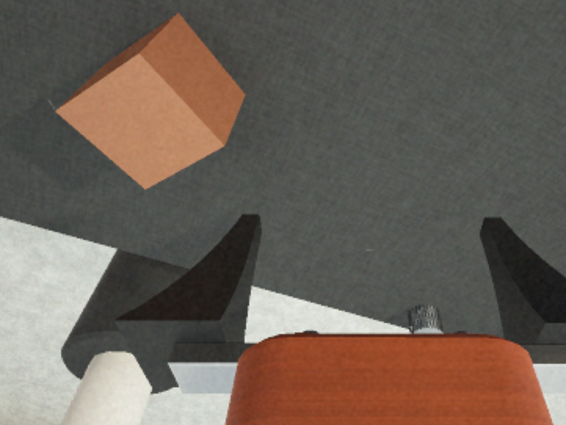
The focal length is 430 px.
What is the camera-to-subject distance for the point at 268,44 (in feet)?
0.631

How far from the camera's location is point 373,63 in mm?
191

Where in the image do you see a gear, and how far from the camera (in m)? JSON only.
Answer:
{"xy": [425, 320], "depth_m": 0.296}

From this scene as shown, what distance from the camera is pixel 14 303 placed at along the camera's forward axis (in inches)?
77.00

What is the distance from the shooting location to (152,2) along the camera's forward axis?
0.188m

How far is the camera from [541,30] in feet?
0.553

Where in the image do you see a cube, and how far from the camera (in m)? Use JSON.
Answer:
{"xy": [157, 104], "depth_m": 0.170}

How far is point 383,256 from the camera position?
10.89 inches

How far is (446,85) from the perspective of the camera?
192 mm
